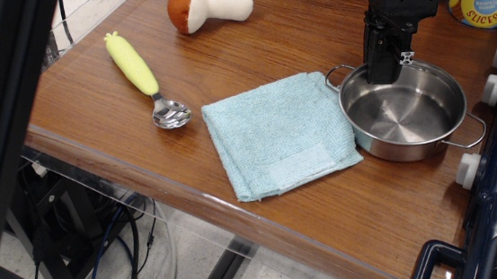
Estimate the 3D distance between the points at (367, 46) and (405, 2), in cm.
5.4
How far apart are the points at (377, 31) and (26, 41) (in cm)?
32.0
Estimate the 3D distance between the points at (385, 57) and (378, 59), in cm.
1.2
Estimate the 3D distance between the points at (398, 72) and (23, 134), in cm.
34.1
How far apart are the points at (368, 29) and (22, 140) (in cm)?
33.6
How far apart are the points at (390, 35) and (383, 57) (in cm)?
2.5
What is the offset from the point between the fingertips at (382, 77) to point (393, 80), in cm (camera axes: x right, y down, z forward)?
0.8, 0.3, -1.0
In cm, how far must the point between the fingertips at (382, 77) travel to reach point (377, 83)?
1.4
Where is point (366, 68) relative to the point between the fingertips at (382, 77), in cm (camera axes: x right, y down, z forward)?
-1.4, -0.8, 0.1
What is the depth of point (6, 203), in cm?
17.6
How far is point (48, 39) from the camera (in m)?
0.168
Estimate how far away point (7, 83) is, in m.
0.161
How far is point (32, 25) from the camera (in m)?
0.161
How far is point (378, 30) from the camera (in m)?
0.441
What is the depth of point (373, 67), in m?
0.456
